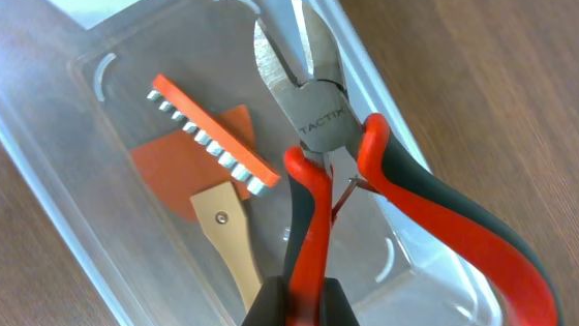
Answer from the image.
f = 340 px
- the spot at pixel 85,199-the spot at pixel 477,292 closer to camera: the spot at pixel 477,292
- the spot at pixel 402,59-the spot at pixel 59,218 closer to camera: the spot at pixel 59,218
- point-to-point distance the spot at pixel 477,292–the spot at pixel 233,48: 25 centimeters
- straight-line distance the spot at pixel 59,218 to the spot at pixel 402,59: 27 centimeters
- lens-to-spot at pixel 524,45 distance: 29 centimeters
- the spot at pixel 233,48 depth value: 28 centimeters
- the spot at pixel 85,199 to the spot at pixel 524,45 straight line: 40 centimeters
